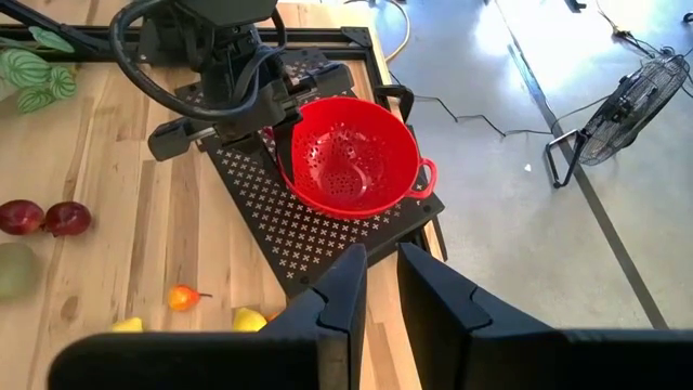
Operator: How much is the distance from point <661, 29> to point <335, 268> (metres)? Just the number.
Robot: 3.538
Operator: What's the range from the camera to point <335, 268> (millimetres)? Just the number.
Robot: 86
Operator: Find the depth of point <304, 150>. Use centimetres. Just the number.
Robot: 39.7
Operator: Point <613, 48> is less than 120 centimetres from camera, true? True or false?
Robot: false
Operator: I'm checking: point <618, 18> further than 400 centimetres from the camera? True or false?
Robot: false
